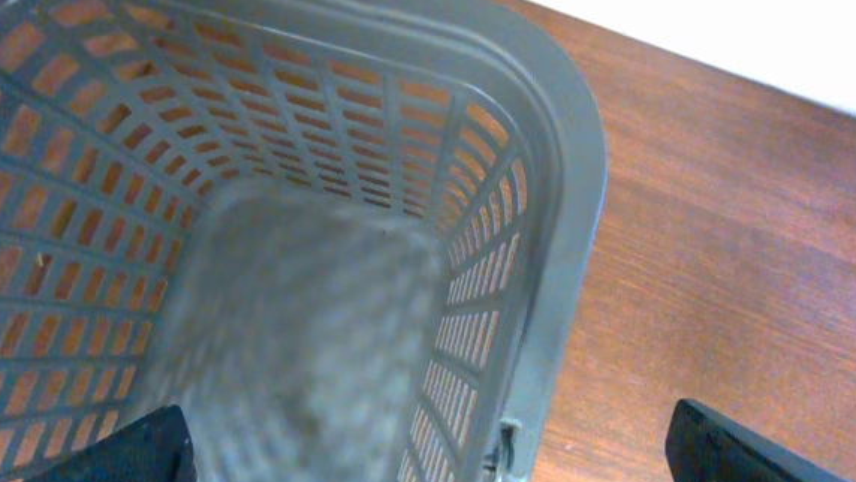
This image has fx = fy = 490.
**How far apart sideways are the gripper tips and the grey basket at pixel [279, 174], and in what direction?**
Around 13.3 cm left.

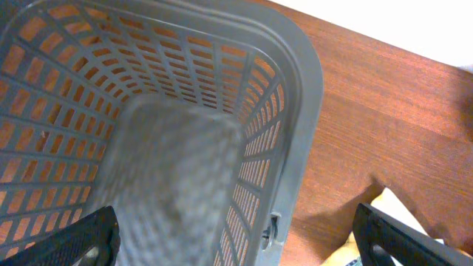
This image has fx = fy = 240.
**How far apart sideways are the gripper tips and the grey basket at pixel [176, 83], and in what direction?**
Around 9.2 cm left.

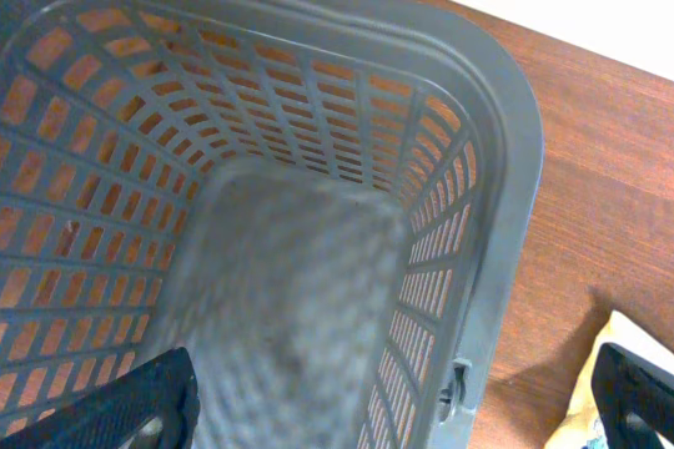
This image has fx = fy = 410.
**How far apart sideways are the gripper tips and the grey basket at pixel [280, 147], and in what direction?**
Around 11.2 cm left.

